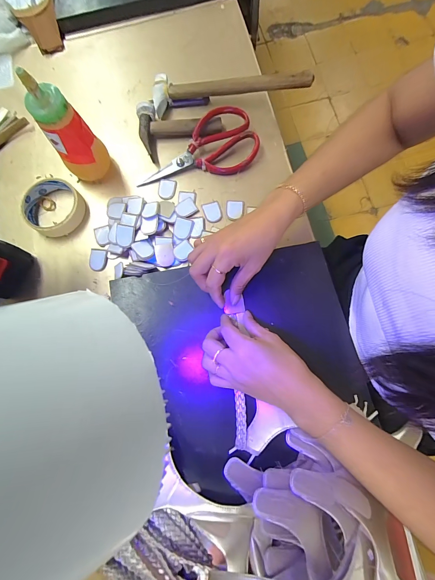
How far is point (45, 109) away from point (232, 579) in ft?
1.776

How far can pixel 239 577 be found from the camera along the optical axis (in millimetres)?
270

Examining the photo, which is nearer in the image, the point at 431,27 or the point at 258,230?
the point at 258,230

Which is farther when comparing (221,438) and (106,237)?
(106,237)

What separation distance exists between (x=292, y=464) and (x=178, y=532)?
0.474 feet

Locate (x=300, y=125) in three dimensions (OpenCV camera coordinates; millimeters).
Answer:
(378, -746, 1258)

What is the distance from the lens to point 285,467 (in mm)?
324

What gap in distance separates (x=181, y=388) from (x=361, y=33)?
1.830m

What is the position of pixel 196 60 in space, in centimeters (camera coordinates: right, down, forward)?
(-3.9, -42.4, 51.4)

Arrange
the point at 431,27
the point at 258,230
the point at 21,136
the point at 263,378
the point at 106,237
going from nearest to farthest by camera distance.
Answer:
the point at 263,378
the point at 258,230
the point at 106,237
the point at 21,136
the point at 431,27

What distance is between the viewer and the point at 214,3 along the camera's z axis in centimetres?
50.9

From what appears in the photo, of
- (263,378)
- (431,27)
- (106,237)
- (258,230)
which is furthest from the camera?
(431,27)

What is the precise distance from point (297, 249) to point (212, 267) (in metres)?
0.135

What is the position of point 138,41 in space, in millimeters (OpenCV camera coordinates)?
(-143, -448, 501)

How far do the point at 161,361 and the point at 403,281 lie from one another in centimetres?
27.4

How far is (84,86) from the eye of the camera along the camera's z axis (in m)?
0.475

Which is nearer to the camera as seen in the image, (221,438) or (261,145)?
(221,438)

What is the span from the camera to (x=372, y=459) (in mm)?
257

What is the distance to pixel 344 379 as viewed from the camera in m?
0.339

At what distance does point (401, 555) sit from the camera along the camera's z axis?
29.9 centimetres

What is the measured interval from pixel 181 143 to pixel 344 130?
0.808 ft

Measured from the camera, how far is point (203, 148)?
1.477 feet

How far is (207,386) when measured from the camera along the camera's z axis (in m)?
0.357
